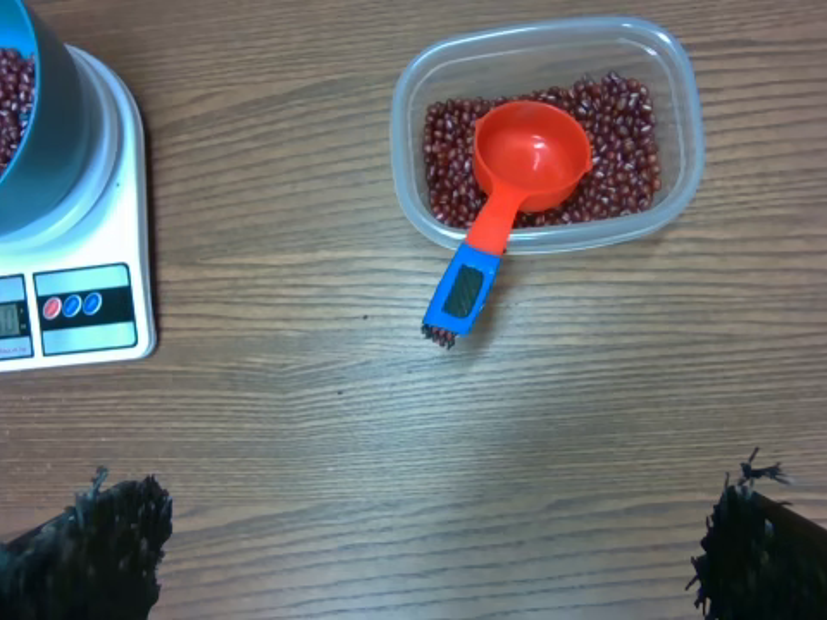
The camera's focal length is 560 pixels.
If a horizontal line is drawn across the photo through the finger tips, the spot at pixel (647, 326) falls above it.
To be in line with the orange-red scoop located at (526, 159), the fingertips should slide 4.7 cm to the right.
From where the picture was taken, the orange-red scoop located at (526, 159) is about 33.3 cm away.
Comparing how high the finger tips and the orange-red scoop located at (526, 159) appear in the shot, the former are lower.
